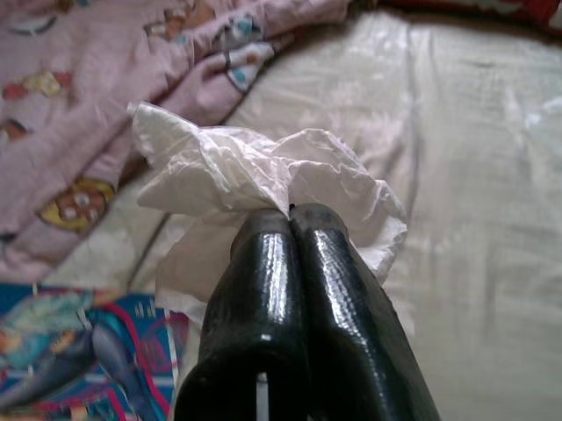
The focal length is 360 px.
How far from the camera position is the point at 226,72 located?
1.898 ft

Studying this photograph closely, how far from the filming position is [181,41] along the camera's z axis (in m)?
0.567

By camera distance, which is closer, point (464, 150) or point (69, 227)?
point (69, 227)

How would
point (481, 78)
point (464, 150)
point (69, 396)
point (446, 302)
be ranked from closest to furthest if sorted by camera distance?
point (69, 396) → point (446, 302) → point (464, 150) → point (481, 78)

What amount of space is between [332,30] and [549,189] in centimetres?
56.2

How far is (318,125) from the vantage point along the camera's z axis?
55.3 cm

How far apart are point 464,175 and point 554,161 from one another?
0.473 ft

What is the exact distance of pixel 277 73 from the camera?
664mm

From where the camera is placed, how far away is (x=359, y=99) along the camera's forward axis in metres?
0.604

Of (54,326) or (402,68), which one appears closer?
(54,326)

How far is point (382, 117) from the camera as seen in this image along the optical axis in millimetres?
564

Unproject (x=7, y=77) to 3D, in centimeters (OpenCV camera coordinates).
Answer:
(-46.0, -22.5, 59.0)

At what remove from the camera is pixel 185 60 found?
539 mm

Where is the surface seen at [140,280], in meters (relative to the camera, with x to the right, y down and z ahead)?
(-0.144, 0.073, 0.362)

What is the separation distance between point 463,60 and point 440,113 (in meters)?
0.207

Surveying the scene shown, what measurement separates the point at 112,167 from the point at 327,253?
422 mm

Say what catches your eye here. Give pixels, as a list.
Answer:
- crumpled white tissue (264, 174)

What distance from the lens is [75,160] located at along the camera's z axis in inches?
16.15
